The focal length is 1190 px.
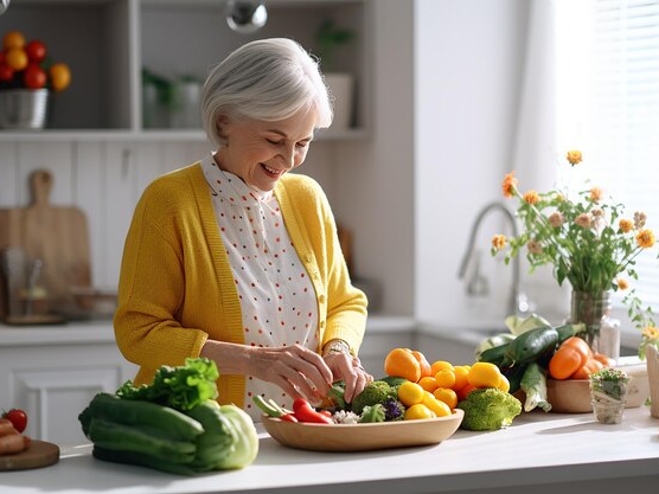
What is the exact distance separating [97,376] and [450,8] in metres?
1.70

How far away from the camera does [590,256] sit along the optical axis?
2.71m

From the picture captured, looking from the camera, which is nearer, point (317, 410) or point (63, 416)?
point (317, 410)

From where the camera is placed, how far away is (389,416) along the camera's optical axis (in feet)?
6.89

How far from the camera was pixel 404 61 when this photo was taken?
4.06m

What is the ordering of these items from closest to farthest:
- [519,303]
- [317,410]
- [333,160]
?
[317,410] < [519,303] < [333,160]

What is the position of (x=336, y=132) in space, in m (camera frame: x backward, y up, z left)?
(-4.25, 0.41, -0.02)

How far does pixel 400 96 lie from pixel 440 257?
574mm

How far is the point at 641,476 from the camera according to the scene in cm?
209

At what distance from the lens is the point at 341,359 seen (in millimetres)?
2293

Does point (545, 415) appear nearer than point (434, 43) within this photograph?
Yes

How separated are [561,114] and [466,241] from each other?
538mm

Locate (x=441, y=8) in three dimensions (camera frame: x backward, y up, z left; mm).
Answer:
(-4028, 807, -379)

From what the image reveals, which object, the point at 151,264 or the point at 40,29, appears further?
the point at 40,29

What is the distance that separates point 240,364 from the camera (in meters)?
2.27

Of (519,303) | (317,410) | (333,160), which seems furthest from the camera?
(333,160)

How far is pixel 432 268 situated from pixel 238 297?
68.3 inches

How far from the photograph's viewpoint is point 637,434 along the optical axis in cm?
227

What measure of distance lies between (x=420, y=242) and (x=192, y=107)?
953 mm

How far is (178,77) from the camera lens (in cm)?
433

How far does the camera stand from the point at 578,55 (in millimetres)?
3919

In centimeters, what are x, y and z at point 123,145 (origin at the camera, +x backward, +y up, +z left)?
(-436, 38, 76)

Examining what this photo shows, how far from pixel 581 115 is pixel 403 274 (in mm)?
807
